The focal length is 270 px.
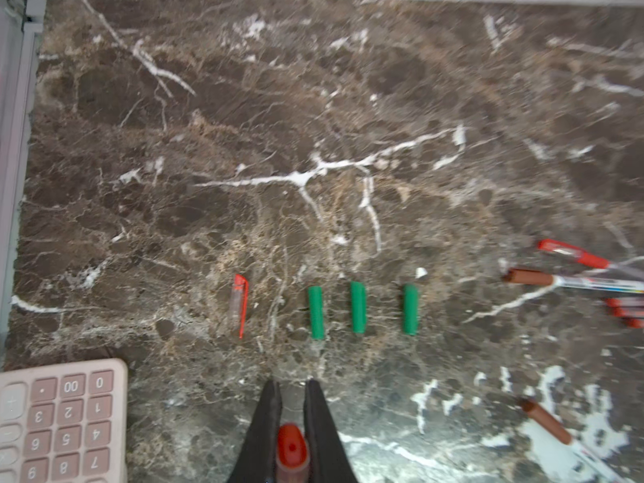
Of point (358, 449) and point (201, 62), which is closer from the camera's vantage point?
point (358, 449)

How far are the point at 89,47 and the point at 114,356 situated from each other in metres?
0.28

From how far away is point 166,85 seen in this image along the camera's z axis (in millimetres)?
254

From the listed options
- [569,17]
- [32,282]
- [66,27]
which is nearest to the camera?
[32,282]

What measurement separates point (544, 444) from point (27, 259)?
48.5cm

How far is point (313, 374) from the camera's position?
0.24 metres

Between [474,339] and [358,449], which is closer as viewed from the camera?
[358,449]

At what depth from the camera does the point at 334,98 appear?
284 mm

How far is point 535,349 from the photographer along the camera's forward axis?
0.28 metres

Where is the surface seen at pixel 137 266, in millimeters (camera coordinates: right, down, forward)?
(-166, 21, 225)

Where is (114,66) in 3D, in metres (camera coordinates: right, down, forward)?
(-0.208, -0.165, 0.248)

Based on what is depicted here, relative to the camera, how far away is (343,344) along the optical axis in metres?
0.25

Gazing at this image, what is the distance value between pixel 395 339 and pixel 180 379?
19.3cm

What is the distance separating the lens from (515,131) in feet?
1.03

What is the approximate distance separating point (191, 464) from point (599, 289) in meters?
0.40

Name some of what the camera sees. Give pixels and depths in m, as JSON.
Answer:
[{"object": "green caps", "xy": [358, 307], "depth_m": 0.246}]

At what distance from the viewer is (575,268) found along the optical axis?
0.30m

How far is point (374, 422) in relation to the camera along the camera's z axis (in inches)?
9.60
